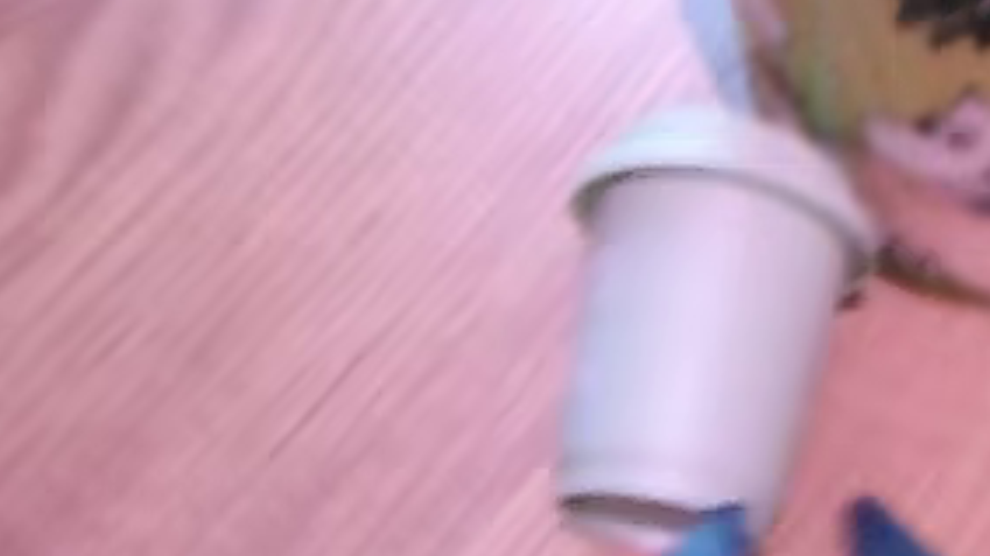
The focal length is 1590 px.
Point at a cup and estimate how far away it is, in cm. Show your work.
Position in the image: (729, 232)
Opposite edges: (581, 320), (822, 336)
Apparent span = √((822 - 581)² + (336 - 320)²) = 242 px
True span ≈ 2.7 cm
Depth = focal length × true span / apparent span = 1590 × 2.7 / 242 = 17.7 cm
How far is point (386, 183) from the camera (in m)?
0.22
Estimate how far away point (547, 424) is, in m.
0.20
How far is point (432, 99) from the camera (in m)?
0.23
